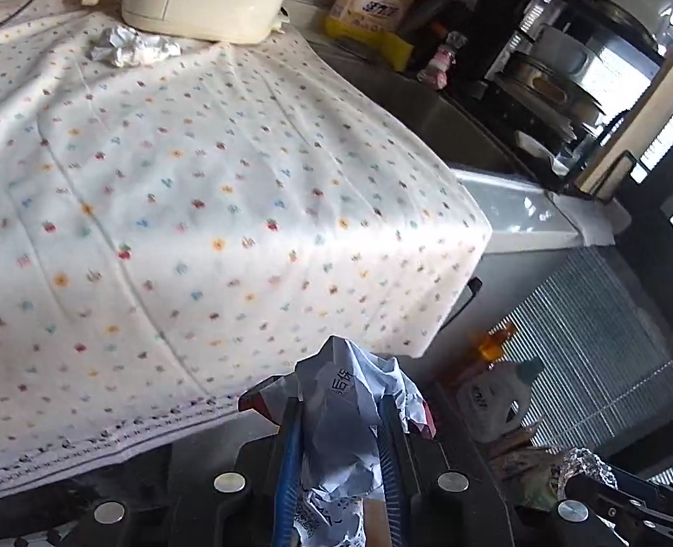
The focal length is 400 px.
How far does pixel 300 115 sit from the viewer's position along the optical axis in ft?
1.191

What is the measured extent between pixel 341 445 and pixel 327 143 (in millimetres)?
285

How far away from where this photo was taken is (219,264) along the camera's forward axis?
216 mm

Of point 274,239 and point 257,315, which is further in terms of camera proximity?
point 257,315

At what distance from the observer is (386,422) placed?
3.93 inches

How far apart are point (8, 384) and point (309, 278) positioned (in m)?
0.216

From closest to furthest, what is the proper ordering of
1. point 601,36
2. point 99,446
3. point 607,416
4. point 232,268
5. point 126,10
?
point 232,268
point 99,446
point 126,10
point 601,36
point 607,416

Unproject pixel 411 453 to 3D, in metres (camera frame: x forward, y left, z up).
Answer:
(0.084, -0.017, -0.041)

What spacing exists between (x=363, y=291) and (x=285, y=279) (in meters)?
0.083

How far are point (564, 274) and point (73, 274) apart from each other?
0.905 metres

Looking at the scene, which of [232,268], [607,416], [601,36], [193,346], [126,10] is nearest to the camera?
[232,268]

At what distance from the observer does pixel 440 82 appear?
1.868 ft

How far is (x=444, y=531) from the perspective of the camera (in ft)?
0.204

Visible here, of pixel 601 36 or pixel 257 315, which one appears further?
pixel 601 36

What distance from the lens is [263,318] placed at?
0.276 m

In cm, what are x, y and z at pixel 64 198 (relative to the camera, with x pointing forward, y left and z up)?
(18.4, 15.2, 4.5)

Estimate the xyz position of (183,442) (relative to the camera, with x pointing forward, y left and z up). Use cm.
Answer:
(50.9, 22.3, -24.1)

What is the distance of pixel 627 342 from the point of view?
0.681 meters

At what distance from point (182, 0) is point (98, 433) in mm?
466

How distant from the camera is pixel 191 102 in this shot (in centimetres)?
30.5

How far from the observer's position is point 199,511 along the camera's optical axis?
6.2 cm

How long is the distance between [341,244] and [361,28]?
1.974ft

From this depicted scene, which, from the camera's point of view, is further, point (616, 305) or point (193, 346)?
point (616, 305)
